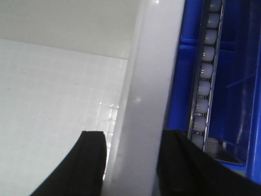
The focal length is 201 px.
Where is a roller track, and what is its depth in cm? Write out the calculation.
Pixel: (206, 73)
Endpoints: (194, 73), (215, 76)
Size in pixels = √((215 - 194)² + (76 - 73)²) = 21 px
True size ≈ 3.9 cm
Depth = focal length × true size / size in pixels = 201 × 3.9 / 21 = 37.3 cm
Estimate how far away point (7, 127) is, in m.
0.31
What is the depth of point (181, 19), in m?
0.10
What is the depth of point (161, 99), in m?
0.09
